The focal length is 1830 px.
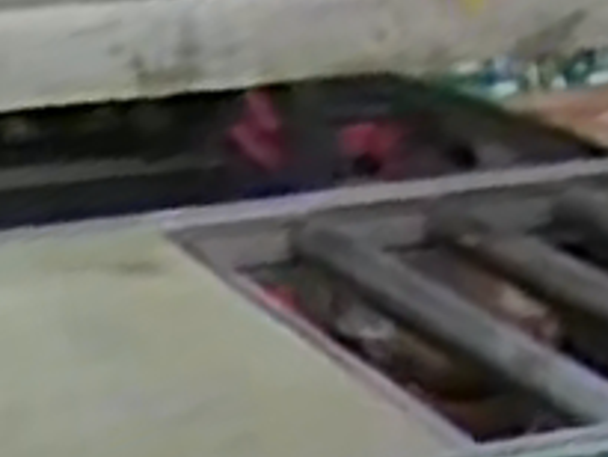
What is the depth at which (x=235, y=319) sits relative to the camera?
1385mm

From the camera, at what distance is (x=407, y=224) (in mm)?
1967

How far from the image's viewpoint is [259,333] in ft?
4.544

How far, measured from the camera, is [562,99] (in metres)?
2.328

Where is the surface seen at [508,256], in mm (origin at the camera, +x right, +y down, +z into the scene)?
(193, 27, 1790)

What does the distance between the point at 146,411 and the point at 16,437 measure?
0.346ft

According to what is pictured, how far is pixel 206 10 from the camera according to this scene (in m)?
0.742

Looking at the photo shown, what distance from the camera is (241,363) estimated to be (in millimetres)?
1354

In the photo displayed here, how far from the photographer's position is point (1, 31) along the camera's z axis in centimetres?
69.2

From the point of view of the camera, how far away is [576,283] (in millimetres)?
1730

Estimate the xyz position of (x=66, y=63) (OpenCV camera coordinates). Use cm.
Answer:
(-9.3, -6.5, 71.7)

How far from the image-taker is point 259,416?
1.319 meters

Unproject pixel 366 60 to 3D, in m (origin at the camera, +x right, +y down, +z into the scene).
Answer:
(0.026, -0.071, 0.783)

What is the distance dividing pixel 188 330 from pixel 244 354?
0.045m
